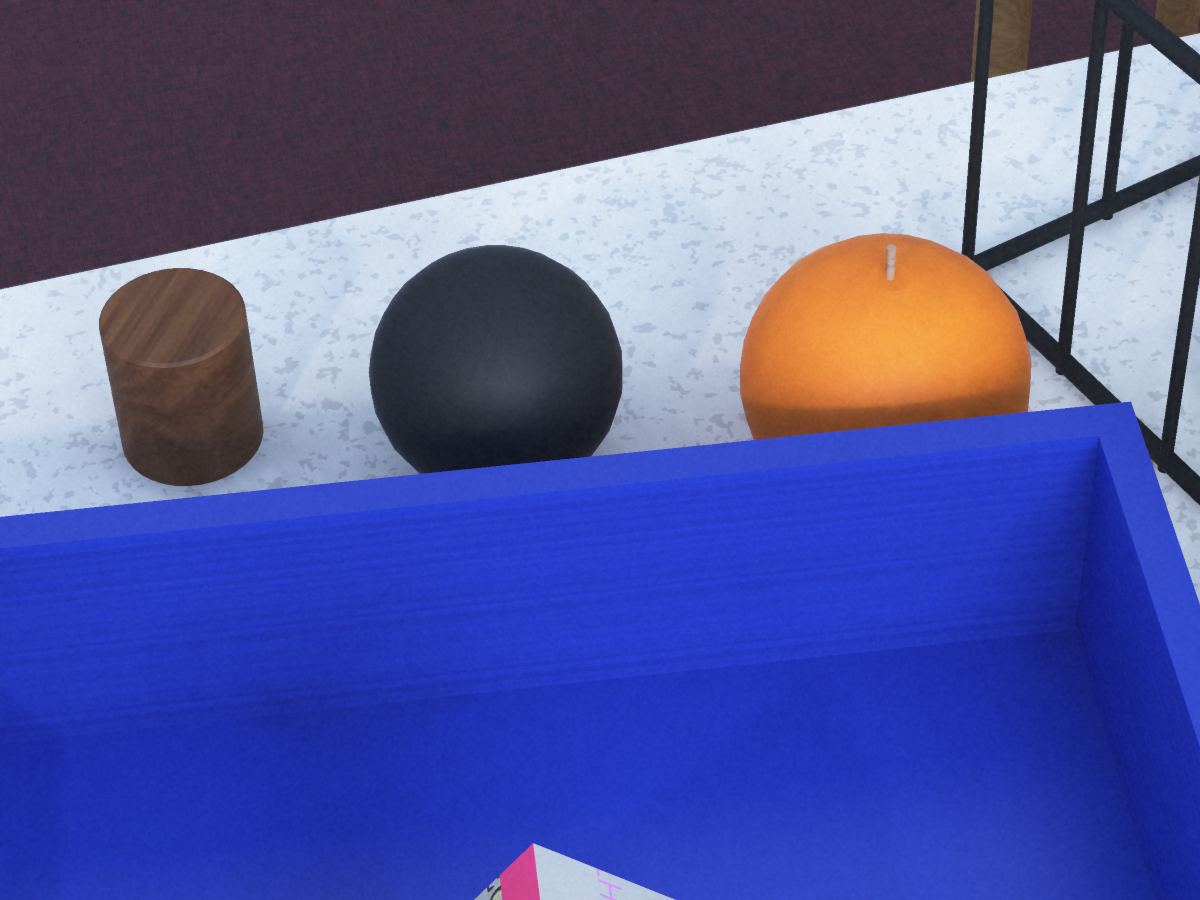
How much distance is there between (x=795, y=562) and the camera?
77.3cm

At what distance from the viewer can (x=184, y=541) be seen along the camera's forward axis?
74.2 cm

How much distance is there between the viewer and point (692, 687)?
2.604 feet

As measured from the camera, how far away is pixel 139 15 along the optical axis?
7.180 feet

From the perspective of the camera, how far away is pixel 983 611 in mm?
795

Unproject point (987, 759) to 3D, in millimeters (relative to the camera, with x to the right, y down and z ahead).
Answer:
(98, 78, 774)

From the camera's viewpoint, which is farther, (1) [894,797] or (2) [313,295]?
(2) [313,295]

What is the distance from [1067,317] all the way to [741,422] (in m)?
0.096

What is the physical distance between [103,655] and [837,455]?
190mm

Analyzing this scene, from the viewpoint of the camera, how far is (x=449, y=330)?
802mm

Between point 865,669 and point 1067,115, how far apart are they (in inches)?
9.47

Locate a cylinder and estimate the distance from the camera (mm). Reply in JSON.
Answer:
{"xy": [182, 376], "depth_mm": 824}

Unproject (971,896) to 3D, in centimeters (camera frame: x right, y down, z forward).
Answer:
(9.0, 10.8, 74.5)

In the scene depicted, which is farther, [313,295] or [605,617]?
[313,295]

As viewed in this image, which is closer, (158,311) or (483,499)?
(483,499)

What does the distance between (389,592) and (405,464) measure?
100 millimetres

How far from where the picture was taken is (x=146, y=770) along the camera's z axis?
0.780m

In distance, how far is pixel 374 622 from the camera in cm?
77.1
